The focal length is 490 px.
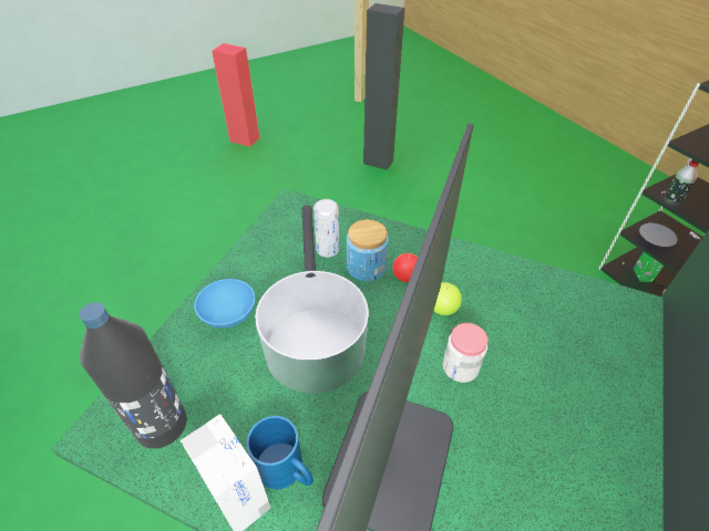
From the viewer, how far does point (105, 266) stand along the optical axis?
236.7cm

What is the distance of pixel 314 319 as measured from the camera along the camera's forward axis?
0.994 metres

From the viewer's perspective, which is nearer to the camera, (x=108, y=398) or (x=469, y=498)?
(x=108, y=398)

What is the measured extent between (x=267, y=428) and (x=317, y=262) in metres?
0.437

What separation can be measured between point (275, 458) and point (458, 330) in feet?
1.237

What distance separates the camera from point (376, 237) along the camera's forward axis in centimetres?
100.9

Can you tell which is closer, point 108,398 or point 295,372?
point 108,398

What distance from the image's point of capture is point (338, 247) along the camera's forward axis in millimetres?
1118

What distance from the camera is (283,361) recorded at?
2.692 feet

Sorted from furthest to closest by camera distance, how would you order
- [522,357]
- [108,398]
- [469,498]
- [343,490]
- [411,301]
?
[522,357] > [469,498] > [108,398] > [411,301] > [343,490]

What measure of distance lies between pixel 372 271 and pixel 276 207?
1.157 feet

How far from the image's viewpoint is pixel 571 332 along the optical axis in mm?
980

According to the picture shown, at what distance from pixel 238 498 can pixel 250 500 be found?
0.036 m

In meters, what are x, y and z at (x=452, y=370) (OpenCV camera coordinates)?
(0.177, 0.189, 0.880)

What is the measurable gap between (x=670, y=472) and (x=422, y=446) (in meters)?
0.386

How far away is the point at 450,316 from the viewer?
3.297 ft

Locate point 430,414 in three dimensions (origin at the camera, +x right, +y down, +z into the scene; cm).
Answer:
(13.2, 25.9, 84.4)

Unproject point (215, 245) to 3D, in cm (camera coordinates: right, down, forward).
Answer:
(-70.7, -10.4, 247.4)

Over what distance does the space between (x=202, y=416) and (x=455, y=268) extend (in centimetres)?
61.3

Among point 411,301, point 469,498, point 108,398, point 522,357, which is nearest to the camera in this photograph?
point 411,301

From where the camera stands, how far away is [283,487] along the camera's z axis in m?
0.763

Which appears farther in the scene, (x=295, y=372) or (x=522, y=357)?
(x=522, y=357)

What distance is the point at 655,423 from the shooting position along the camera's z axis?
2.776 feet
